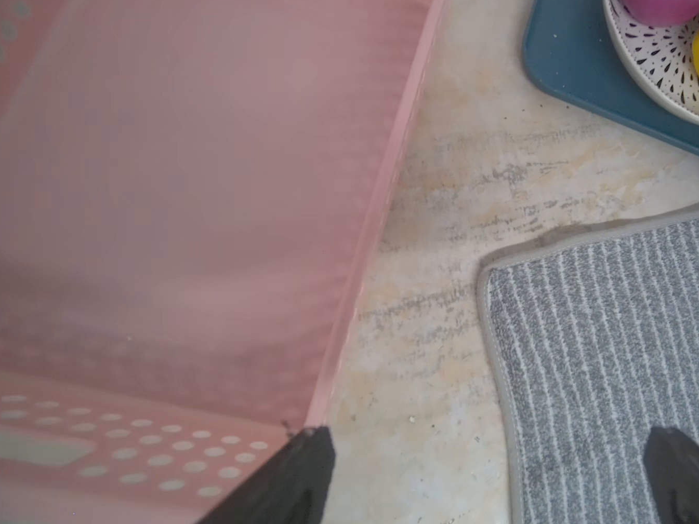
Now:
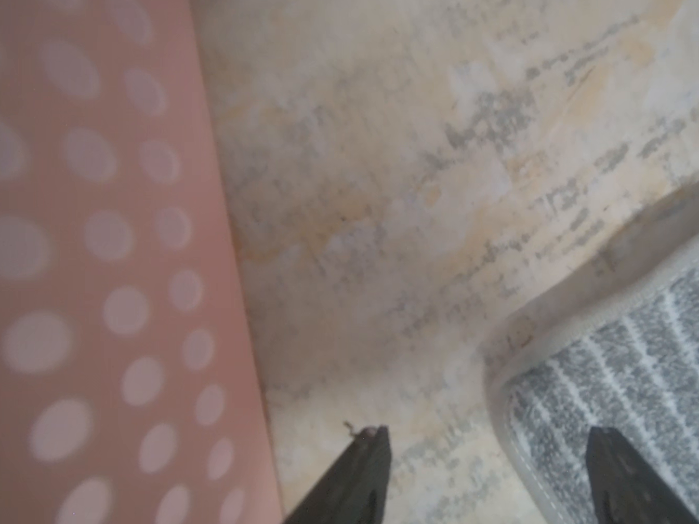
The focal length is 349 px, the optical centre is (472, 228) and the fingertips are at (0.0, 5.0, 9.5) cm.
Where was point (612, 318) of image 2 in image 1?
[538, 258]
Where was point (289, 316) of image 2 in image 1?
[404, 213]
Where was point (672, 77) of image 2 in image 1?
[576, 185]
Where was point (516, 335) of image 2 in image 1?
[496, 255]
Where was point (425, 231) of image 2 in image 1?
[473, 202]
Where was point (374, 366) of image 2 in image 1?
[432, 249]
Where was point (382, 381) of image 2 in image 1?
[432, 257]
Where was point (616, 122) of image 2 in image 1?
[554, 192]
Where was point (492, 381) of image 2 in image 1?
[481, 271]
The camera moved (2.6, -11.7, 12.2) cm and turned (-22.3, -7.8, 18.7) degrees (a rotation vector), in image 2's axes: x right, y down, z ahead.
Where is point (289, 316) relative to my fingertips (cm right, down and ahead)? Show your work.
Same point in image 1: (404, 213)
Lens distortion: small
Without the rotation = (404, 213) rotated by (22.3, 7.8, -18.7) degrees = (424, 89)
Shift in y = 89 - 316 = -227 px
Pixels from centre = 89 - 228 = -139 px
Depth = (focal length * move down - pixels from centre * move ahead) / shift = (349 * (-11.7) - (-139) * 12.2) / (-227) = (-4083.3 - (-1695.8)) / (-227) = -2387.5 / (-227) = 10.5 cm
Right of the camera = (x - centre x) * depth / focal length = (289 - 472) * 10.5 / 349 = -5.5 cm
Down from the camera = (y - centre y) * depth / focal length = (316 - 228) * 10.5 / 349 = 2.6 cm
Offset = (right, down, depth) - fingertips = (-5.5, 2.6, 10.5) - (0.0, 5.0, 9.5) = (-5.5, -2.4, 1.0) cm
Would closing now pinch that exact spot? no
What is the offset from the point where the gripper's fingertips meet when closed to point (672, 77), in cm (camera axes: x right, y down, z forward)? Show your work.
Same point in image 1: (576, 185)
Lens distortion: small
Without the rotation = (576, 185) rotated by (22.3, 7.8, -18.7) degrees = (603, -22)
Shift in y = -22 - 77 = -99 px
Pixels from centre = -22 - 228 = -250 px
Depth = (focal length * move down - pixels from centre * move ahead) / shift = (349 * (-11.7) - (-250) * 12.2) / (-99) = (-4083.3 - (-3050)) / (-99) = -1033.3 / (-99) = 10.4 cm
Right of the camera: about 6.0 cm
Down from the camera: about -4.2 cm
Offset = (right, down, depth) - fingertips = (6.0, -4.2, 10.4) - (0.0, 5.0, 9.5) = (6.0, -9.2, 0.9) cm
Would closing now pinch that exact spot? no
